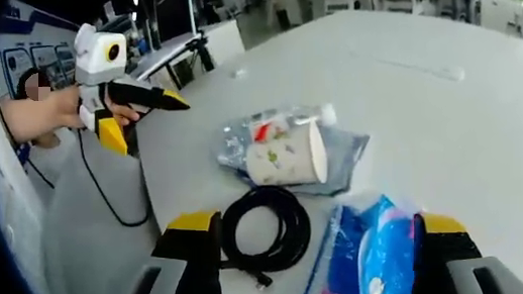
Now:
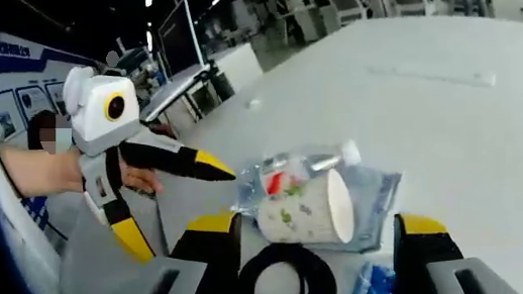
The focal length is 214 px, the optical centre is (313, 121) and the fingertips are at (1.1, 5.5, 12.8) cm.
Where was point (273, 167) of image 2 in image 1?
[261, 120]
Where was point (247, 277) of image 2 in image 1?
[229, 221]
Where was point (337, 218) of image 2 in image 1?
[316, 159]
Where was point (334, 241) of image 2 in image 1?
[312, 180]
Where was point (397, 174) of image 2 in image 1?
[366, 136]
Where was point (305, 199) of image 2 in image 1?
[290, 142]
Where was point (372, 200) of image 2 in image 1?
[343, 154]
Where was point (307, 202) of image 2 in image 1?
[292, 143]
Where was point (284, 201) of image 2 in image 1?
[271, 143]
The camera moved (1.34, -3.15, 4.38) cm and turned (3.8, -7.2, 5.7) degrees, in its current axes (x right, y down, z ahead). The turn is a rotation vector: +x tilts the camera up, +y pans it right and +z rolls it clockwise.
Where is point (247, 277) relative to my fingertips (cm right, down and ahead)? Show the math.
Match in image 1: (229, 221)
Lens distortion: too large to triangulate
Depth by eye: about 18.4 cm
Right of the camera: about -7.3 cm
Down from the camera: about 17.4 cm
From the fingertips = (right, down, depth) - fingertips = (-7.3, 17.4, 18.4) - (1.1, 5.5, 12.8) = (-8.4, 11.9, 5.6) cm
Between the fingers? no
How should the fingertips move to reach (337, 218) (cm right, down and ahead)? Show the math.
Match in image 1: (316, 159)
Lens distortion: too large to triangulate
Depth by eye: about 16.8 cm
Right of the camera: about 2.1 cm
Down from the camera: about 8.3 cm
From the fingertips = (right, down, depth) - fingertips = (2.1, 8.3, 16.8) - (1.1, 5.5, 12.8) = (1.0, 2.8, 4.0) cm
Between the fingers? no
